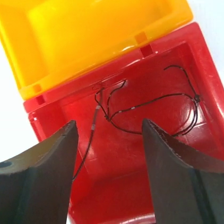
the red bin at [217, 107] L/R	Right.
